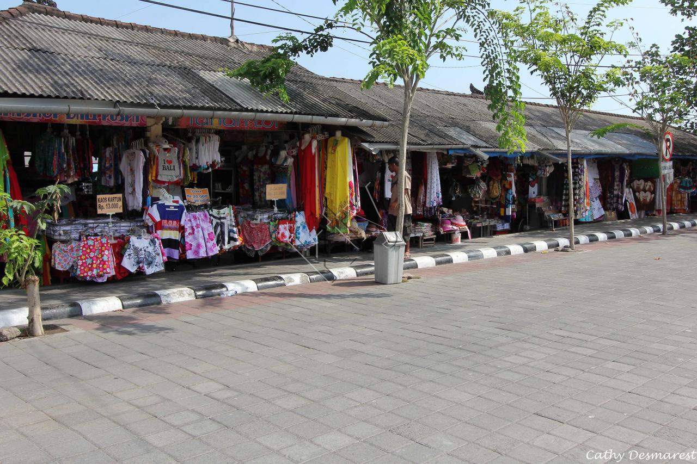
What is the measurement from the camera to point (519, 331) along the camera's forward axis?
701 cm

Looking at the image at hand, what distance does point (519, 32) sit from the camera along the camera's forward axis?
1406 centimetres

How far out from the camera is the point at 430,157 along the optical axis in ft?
46.9

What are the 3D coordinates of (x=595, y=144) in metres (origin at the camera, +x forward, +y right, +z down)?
(20.00, 8.11, -2.88)

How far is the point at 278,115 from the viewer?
34.4ft

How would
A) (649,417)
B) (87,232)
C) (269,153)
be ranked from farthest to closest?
1. (269,153)
2. (87,232)
3. (649,417)

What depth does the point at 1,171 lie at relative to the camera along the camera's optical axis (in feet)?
27.8

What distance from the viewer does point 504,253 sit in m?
14.2

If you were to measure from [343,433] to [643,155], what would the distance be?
20.3 meters

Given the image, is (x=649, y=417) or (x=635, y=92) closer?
(x=649, y=417)

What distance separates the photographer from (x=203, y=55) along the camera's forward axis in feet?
41.3

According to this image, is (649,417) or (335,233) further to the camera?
(335,233)

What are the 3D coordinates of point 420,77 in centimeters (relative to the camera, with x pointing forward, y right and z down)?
(1035, 123, -263)

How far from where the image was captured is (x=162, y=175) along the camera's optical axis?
33.6ft

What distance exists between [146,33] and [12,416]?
10078 millimetres

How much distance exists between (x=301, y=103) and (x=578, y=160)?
10.7 metres

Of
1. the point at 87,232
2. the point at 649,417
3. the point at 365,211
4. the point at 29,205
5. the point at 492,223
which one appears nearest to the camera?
the point at 649,417

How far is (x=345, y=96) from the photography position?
13.0 m

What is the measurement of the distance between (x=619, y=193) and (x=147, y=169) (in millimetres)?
17402

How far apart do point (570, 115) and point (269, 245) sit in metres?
8.35

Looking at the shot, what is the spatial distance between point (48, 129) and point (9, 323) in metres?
3.40

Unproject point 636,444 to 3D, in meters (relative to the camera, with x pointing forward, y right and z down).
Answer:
(4.04, 1.91, 1.41)

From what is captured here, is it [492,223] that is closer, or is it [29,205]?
[29,205]
